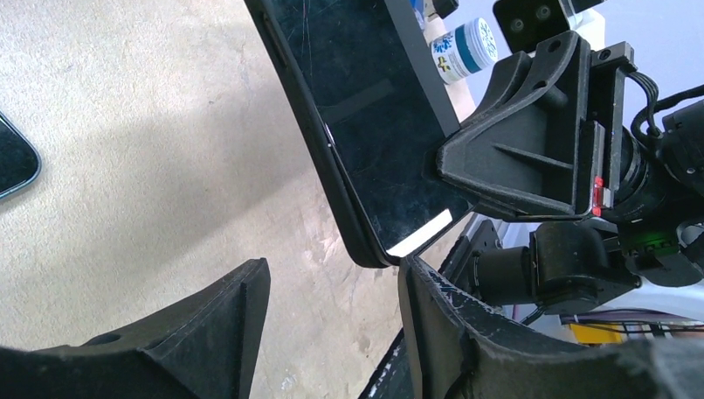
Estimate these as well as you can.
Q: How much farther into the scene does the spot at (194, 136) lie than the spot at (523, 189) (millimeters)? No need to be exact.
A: 31 millimeters
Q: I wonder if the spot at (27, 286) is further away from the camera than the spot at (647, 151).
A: no
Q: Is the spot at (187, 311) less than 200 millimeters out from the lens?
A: yes
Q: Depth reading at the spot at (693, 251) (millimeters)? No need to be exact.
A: 254 millimeters
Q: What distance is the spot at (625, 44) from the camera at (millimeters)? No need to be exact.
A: 193 millimeters
